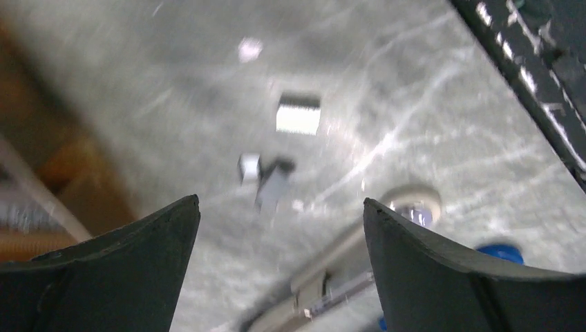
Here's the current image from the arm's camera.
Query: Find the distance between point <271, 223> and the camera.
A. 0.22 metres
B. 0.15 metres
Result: A
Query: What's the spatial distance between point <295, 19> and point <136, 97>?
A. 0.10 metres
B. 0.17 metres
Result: A
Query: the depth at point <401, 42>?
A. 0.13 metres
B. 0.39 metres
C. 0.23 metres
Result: A
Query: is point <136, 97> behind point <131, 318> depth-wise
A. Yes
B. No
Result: A
